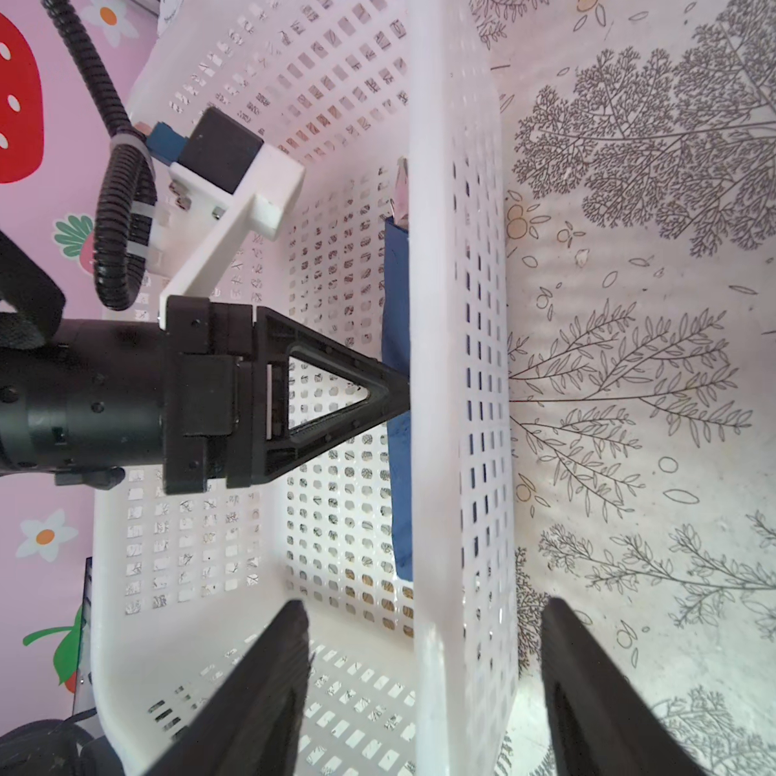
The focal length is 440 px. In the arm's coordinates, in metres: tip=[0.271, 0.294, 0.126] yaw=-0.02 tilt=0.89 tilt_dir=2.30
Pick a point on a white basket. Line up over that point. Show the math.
White basket: at (317, 68)
Where the gripper would land: (454, 610)
Offset right in the image ≈ -0.109 m
Offset up in the image ≈ 0.220 m
Image right, in the arm's axes = (cos(yaw), sin(yaw)) = (cos(-0.02), sin(-0.02)) = (1.000, -0.020)
Image up, in the arm's axes = (-sin(yaw), cos(yaw)) = (0.020, 1.000)
Move = offset right × image right + offset up × image up = -0.109 × (1.000, -0.020) + 0.220 × (0.020, 1.000) = (-0.105, 0.222) m
Target = tip + move = (0.271, 0.294) + (-0.105, 0.222) = (0.166, 0.516) m
Length of the move = √((-0.105)² + 0.222²) = 0.246 m
Lined up already (within 0.02 m)? 0.246 ≥ 0.02, so no
